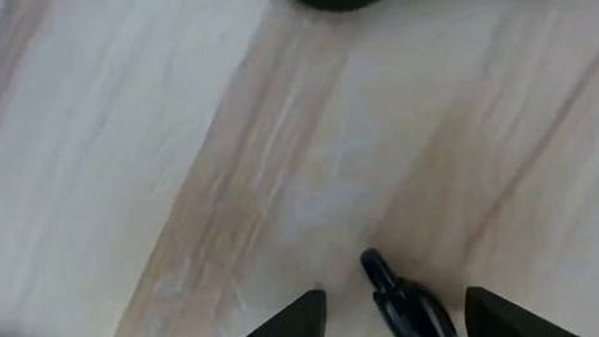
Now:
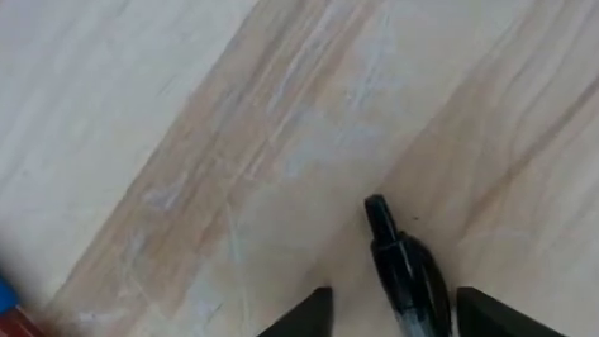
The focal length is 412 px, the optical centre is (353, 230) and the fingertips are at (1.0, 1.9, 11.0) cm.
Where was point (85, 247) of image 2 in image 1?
out of view
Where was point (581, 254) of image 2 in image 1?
[582, 264]
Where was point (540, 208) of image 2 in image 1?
[534, 227]
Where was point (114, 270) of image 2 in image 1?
out of view
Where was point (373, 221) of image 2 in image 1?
[372, 277]
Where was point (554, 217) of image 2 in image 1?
[549, 234]
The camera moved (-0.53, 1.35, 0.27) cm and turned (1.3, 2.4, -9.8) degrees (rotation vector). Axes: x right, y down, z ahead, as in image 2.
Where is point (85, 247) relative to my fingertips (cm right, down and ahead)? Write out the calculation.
Match in image 1: out of view, so can't triangulate
Depth ≈ 9.1 cm
Right of the camera = (x − centre x) × depth / focal length = (85 − 353) × 9.1 / 412 = -5.9 cm
Down from the camera = (y − centre y) × depth / focal length = (247 − 230) × 9.1 / 412 = 0.4 cm
From the fingertips = (right, down, depth) − fingertips = (-5.9, 0.4, 9.1) − (1.0, 1.9, 11.0) = (-6.9, -1.5, -1.9) cm
If I closed now, would that point be between the fingertips? no
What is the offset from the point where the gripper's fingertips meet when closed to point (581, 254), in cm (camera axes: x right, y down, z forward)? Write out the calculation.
Match in image 1: (582, 264)
Lens distortion: small
With the camera's turn undone = (582, 264) rotated by (-1.3, -2.4, 9.8) degrees = (551, 309)
Disparity in y = 309 − 254 = 55 px
Pixels from centre = 309 − 230 = 79 px
Depth = (focal length × move down − pixels from centre × move ahead) / disparity = (412 × 1.35 − 79 × 0.27) / 55 = (556.2 − 21.33) / 55 = 534.87 / 55 = 9.7 cm
Right of the camera = (x − centre x) × depth / focal length = (581 − 353) × 9.7 / 412 = 5.4 cm
Down from the camera = (y − centre y) × depth / focal length = (254 − 230) × 9.7 / 412 = 0.6 cm
From the fingertips = (right, down, depth) − fingertips = (5.4, 0.6, 9.7) − (1.0, 1.9, 11.0) = (4.4, -1.3, -1.3) cm
If I closed now, would that point be between the fingertips? maybe
